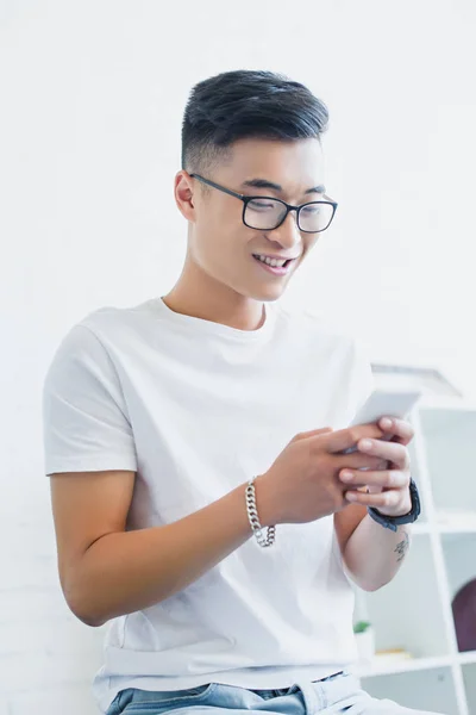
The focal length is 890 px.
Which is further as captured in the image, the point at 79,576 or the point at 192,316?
the point at 192,316

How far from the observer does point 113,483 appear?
1.18m

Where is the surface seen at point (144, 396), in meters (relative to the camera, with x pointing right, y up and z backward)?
(-0.13, -0.05, -1.23)

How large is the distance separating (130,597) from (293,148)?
0.65 metres

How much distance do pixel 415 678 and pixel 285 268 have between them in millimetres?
1297

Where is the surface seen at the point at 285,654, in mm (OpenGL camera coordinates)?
(60, -379, -1132)

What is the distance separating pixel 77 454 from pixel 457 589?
154cm

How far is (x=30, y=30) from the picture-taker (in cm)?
217

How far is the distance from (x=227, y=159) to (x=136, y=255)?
3.20ft

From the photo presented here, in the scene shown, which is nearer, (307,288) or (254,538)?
(254,538)

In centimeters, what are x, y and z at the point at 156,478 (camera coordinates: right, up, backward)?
(-11, -17, -121)

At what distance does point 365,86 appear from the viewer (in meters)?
2.79

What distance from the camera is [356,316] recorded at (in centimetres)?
258

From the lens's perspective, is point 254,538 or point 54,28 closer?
point 254,538

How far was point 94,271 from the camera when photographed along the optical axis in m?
2.15

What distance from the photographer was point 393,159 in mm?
2787

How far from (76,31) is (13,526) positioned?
48.9 inches

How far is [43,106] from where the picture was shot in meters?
2.16

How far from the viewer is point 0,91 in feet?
6.92

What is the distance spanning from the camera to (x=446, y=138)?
114 inches

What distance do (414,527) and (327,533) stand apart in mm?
848

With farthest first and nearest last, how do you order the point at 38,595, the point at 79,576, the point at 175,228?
the point at 175,228 → the point at 38,595 → the point at 79,576

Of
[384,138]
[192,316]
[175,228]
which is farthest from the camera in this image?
[384,138]
